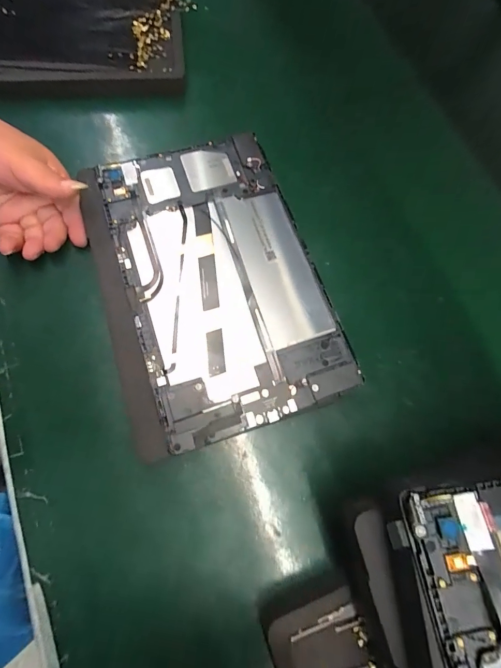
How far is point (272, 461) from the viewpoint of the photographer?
0.28m

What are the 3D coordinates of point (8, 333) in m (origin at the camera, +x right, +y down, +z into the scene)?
(-0.196, -0.002, 0.267)

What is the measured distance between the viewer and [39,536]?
0.25 m

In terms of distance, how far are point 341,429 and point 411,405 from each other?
59 mm

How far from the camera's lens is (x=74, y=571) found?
250 mm

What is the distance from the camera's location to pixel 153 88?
1.040 ft

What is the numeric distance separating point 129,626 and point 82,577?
45mm

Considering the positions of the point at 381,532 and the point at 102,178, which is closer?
the point at 381,532

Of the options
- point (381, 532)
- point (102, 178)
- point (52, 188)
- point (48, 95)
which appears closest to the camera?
point (381, 532)

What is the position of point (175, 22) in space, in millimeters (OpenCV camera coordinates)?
(-83, -347, 339)

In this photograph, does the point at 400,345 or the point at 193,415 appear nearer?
the point at 193,415

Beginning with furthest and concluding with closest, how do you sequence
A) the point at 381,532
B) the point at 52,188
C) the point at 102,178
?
the point at 102,178 → the point at 52,188 → the point at 381,532

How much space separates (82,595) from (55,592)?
0.058ft

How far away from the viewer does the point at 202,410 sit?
25.3 centimetres

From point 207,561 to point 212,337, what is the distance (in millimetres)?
154

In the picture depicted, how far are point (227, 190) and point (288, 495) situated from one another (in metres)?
0.24

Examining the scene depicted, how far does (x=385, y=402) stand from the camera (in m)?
0.29

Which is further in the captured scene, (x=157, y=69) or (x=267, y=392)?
(x=157, y=69)

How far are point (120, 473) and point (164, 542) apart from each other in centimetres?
5.6

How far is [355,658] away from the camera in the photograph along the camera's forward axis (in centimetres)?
25.2

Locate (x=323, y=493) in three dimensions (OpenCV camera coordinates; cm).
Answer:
(5.2, 11.3, 27.7)

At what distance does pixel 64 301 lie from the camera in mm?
276

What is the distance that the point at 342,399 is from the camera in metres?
0.29
